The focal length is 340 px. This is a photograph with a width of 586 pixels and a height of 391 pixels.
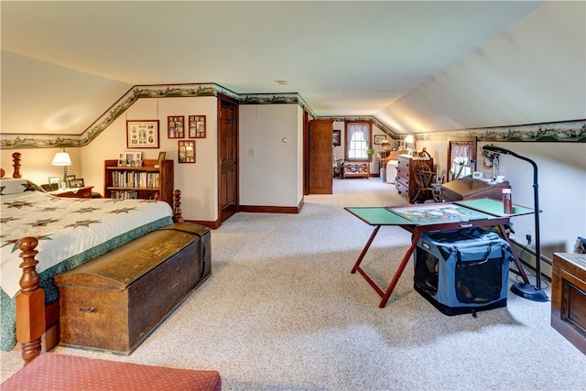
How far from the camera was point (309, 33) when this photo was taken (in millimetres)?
2842

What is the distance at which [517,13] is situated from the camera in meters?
2.39

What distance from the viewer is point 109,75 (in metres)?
4.49

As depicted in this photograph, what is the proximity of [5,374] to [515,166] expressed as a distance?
202 inches

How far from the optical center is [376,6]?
7.57 ft

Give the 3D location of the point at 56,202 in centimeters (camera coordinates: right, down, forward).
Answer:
(-250, 8, 360)

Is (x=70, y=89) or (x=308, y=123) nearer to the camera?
(x=70, y=89)

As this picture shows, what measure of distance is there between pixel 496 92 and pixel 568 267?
2.22 m

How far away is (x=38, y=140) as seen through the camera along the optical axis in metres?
4.81

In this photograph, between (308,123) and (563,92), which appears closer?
(563,92)

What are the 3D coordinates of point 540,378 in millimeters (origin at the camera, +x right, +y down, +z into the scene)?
(1401, 1036, 1930)

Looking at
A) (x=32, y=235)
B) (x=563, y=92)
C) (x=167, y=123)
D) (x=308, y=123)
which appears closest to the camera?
(x=32, y=235)

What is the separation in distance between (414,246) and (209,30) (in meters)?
2.41

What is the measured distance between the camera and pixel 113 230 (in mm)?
2705

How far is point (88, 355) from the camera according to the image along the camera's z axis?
216cm

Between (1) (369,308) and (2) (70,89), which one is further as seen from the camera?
(2) (70,89)

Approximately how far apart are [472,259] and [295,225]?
10.3ft

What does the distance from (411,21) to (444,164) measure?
5.06 meters

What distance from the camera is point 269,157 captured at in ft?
20.5

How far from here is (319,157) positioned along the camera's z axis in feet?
27.7

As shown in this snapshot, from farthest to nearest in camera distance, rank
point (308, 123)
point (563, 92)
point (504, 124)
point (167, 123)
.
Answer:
point (308, 123) > point (167, 123) > point (504, 124) > point (563, 92)

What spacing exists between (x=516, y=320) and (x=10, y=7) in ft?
13.9

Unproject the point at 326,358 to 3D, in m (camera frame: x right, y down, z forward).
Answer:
(0.21, 1.02, 2.13)
